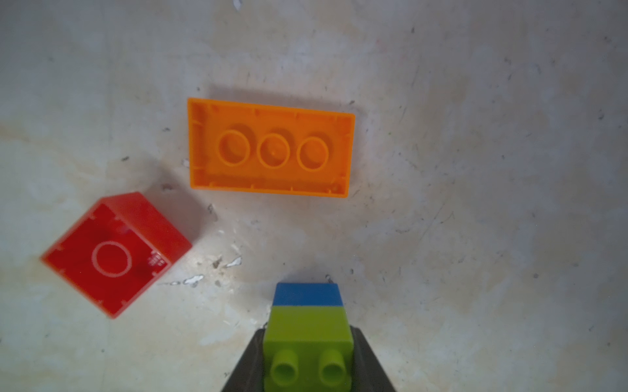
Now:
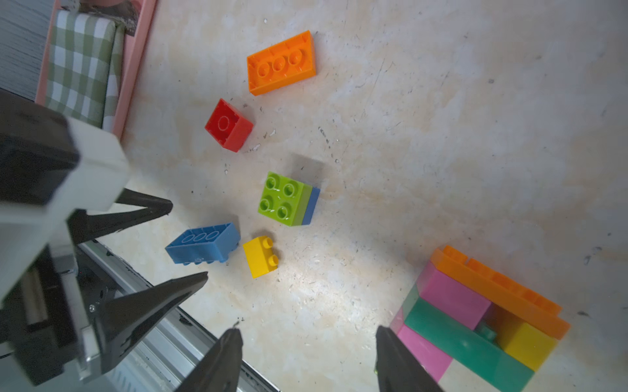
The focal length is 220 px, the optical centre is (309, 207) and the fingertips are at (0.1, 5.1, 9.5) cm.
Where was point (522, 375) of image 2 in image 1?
out of view
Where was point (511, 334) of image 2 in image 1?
out of view
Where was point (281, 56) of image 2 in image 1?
[281, 133]
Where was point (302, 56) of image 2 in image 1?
[327, 156]
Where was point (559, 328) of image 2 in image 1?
out of view
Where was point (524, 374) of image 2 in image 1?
out of view
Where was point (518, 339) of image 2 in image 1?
out of view
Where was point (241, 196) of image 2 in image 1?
[151, 361]
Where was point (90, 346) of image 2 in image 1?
out of view
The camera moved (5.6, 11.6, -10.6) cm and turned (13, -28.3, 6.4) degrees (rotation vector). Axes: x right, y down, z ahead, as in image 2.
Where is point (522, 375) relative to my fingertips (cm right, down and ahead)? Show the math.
Match in image 1: out of view, so can't triangulate
Depth ≈ 11.6 cm
Right of the camera ≈ 11.3 cm
Down from the camera ≈ 8.3 cm
From the fingertips = (right, down, depth) − fingertips = (11.3, 8.3, 11.6) − (0.1, 5.1, 9.5) = (11.2, 3.2, 2.1) cm
Would closing now pinch that exact spot? no
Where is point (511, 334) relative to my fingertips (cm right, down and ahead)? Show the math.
Match in image 1: out of view, so can't triangulate
Depth ≈ 11.8 cm
Right of the camera ≈ 10.9 cm
Down from the camera ≈ 6.4 cm
From the fingertips = (right, down, depth) − fingertips = (10.9, 6.4, 11.8) − (0.1, 5.1, 9.5) = (10.8, 1.3, 2.3) cm
Would closing now pinch that exact spot? no
